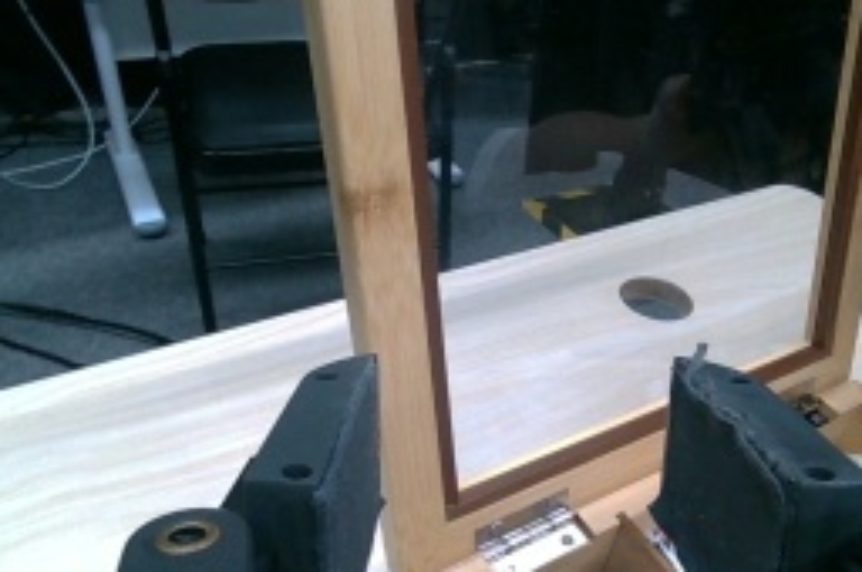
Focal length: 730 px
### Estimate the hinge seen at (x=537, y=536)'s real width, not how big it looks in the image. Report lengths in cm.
1.9 cm

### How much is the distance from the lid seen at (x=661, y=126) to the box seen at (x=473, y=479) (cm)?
12.8 cm

